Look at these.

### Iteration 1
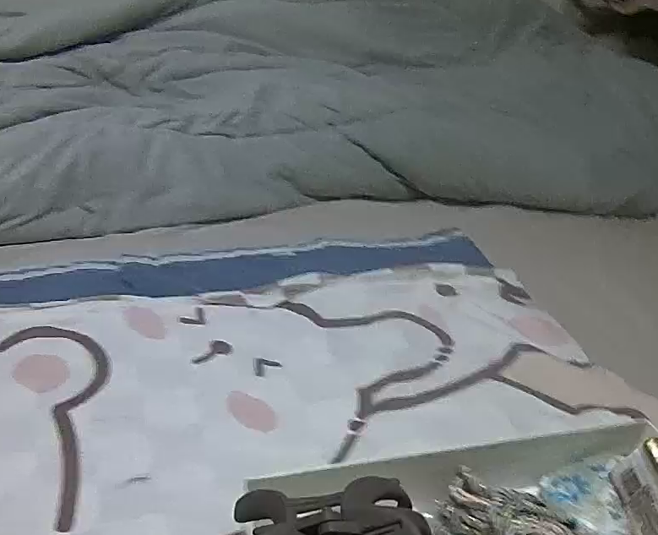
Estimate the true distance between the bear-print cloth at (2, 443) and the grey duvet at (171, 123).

Around 47.6 centimetres

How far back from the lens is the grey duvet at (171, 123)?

Around 75.4 centimetres

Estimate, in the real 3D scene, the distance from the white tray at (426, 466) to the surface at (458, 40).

Around 93.9 centimetres


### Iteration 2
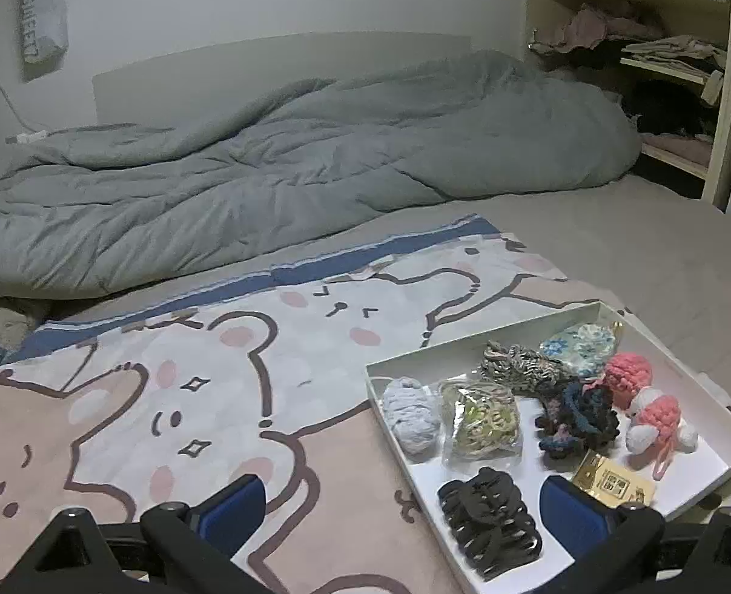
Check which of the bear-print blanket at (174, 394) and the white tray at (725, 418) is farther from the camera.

The bear-print blanket

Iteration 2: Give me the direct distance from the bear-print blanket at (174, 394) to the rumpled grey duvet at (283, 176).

Around 52.7 centimetres

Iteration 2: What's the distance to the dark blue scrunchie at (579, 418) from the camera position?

Around 35.6 centimetres

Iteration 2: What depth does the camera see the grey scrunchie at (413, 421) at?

Around 39.5 centimetres

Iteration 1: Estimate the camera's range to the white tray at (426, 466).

Around 37.5 centimetres

